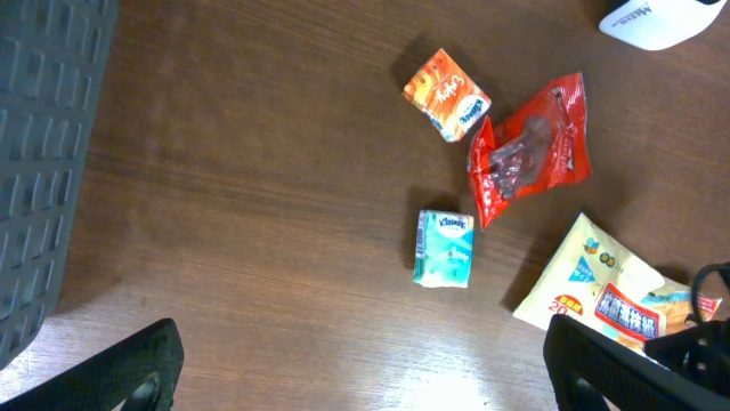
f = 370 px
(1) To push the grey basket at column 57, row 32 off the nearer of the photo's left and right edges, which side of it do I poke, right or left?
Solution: Right
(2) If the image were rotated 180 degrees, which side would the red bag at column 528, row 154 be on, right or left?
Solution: Left
